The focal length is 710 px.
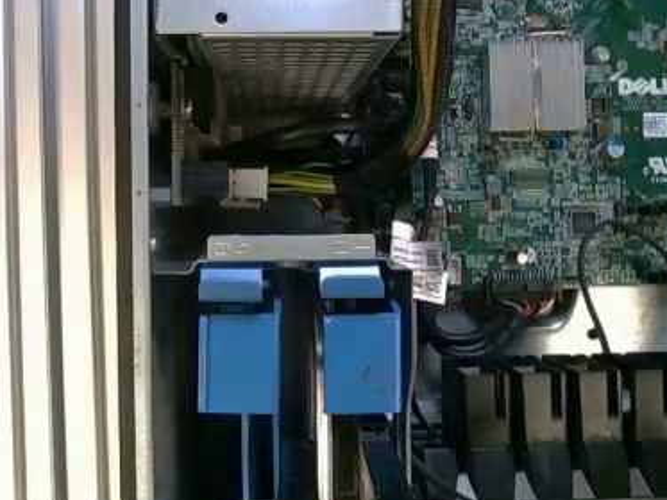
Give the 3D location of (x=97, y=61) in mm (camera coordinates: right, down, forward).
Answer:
(-115, -92, 328)

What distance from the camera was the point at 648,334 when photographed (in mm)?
354

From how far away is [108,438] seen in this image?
34.4cm

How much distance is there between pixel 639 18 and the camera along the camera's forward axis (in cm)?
32.7

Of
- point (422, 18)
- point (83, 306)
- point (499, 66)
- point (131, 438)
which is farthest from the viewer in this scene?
point (83, 306)

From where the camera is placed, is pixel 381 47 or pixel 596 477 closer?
pixel 381 47

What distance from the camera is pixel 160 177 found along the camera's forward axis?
18.8 centimetres

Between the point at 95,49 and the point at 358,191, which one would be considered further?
the point at 95,49

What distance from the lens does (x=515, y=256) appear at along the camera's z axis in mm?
326

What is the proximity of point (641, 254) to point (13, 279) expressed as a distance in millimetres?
296

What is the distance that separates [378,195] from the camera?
0.28m

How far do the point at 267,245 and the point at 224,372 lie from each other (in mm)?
35

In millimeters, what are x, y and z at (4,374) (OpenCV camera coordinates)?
(-160, 60, 336)

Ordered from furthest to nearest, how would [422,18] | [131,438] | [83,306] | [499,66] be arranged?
[83,306], [499,66], [422,18], [131,438]

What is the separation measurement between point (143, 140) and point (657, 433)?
207mm

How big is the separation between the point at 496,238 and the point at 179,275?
0.18 meters

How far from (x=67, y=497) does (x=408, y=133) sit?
0.25m

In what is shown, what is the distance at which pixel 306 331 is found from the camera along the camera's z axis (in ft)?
0.65

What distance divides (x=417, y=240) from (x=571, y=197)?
0.10 meters

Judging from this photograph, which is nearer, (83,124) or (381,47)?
(381,47)

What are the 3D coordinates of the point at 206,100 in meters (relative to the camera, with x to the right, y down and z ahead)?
(-0.039, -0.045, 0.209)

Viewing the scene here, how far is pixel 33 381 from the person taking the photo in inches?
13.30

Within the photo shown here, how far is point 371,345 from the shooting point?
187 mm
